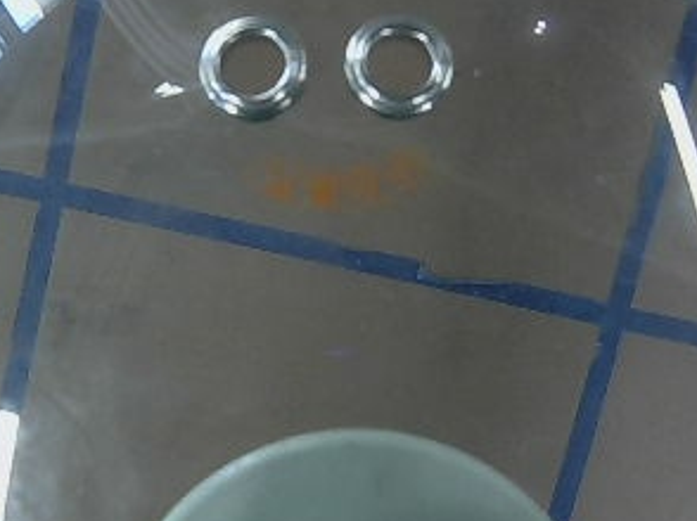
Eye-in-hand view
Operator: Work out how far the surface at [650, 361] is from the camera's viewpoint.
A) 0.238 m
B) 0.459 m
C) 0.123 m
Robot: B
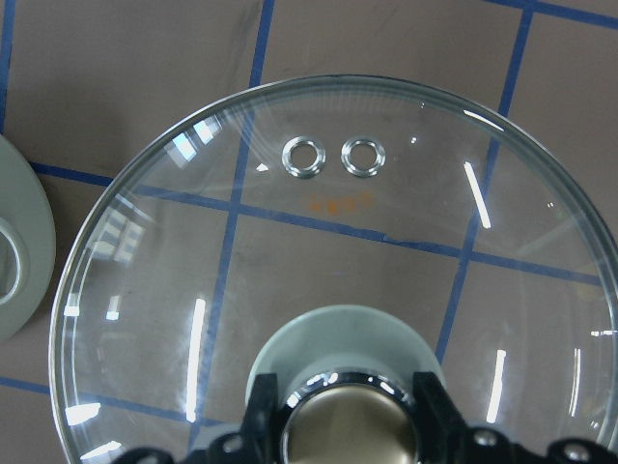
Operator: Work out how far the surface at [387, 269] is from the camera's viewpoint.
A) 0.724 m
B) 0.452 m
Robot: B
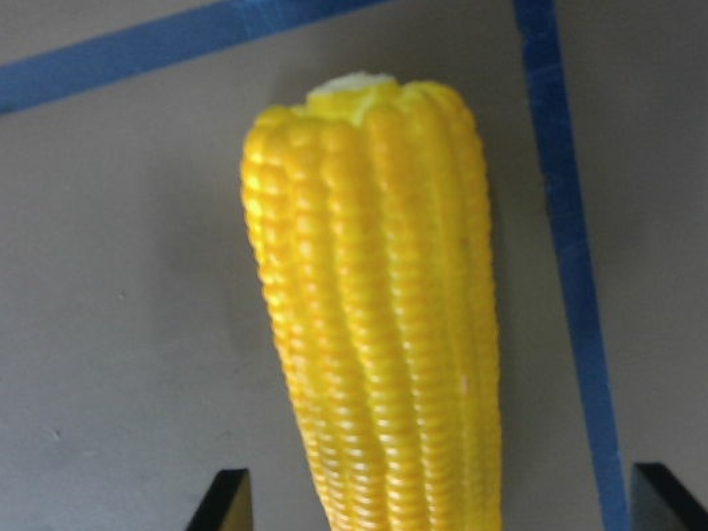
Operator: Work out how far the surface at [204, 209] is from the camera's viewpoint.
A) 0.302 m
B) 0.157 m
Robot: B
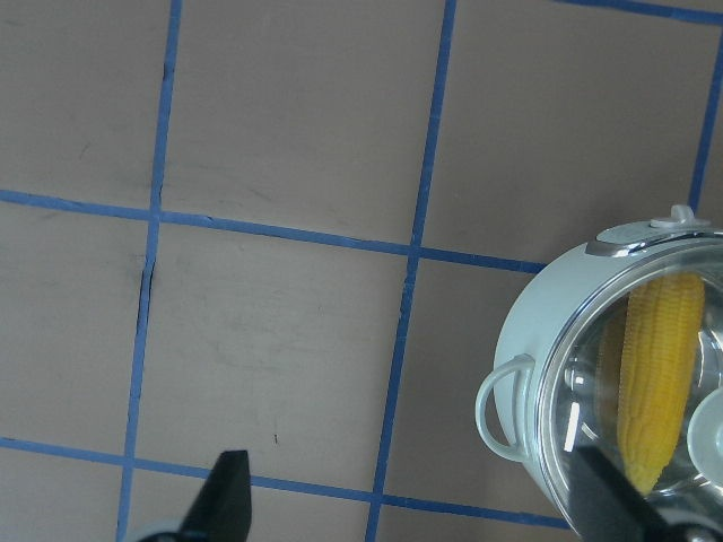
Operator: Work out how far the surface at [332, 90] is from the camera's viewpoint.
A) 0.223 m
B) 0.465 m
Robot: B
